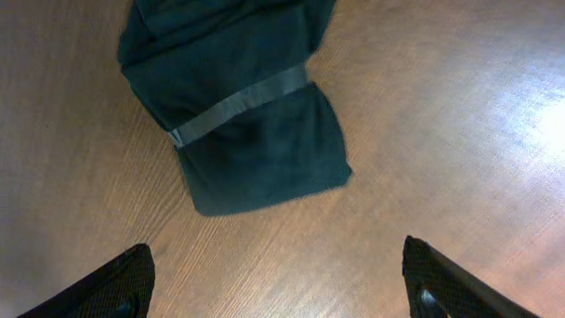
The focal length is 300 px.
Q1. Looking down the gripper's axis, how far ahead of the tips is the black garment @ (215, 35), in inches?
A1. 5.7

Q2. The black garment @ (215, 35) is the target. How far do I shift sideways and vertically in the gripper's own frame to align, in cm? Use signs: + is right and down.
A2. [-3.5, -5.7]

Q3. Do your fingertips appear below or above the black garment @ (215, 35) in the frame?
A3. below

